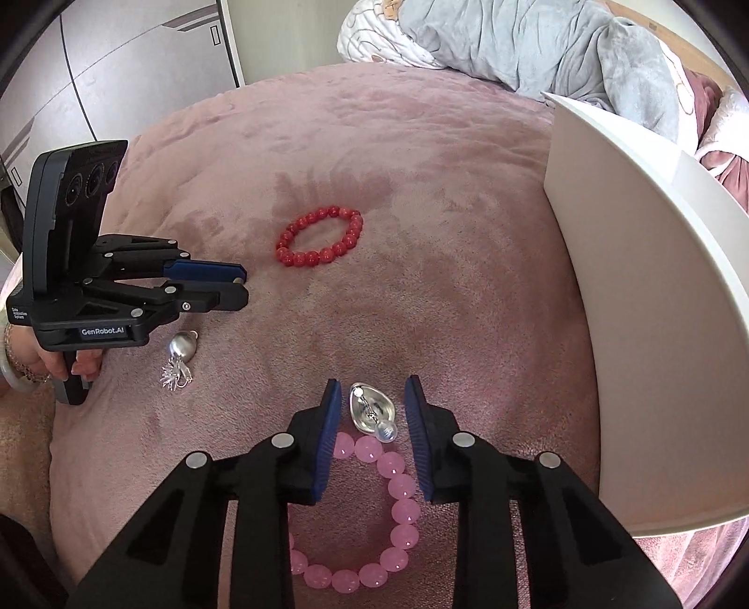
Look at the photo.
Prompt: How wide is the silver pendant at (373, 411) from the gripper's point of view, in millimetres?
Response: About 23 mm

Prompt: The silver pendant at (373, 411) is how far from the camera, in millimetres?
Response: About 121 mm

